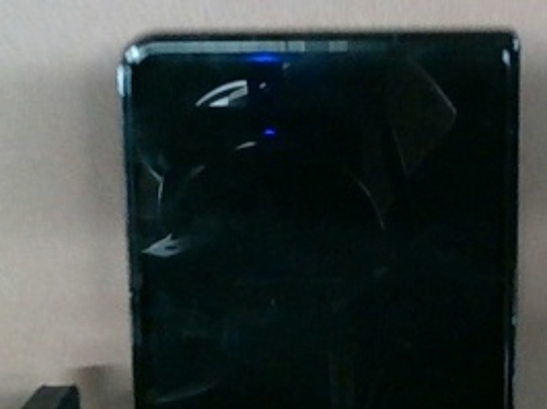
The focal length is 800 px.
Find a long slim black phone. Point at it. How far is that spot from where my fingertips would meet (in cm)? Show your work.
Where the fingertips would meet: at (318, 408), depth: about 16.4 cm
Long slim black phone: at (321, 305), depth: about 13.8 cm
Ahead = object depth - fingertip depth = 13.8 - 16.4 = -2.6 cm
Right of the fingertips: about 0.2 cm
Down from the fingertips: about -2.8 cm
Straight-line distance = sqrt(ahead^2 + right^2 + down^2) = sqrt((-2.6)^2 + 0.2^2 + (-2.8)^2) = 3.8 cm
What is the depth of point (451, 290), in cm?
14.1
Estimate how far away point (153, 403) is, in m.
0.138
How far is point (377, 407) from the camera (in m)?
0.142
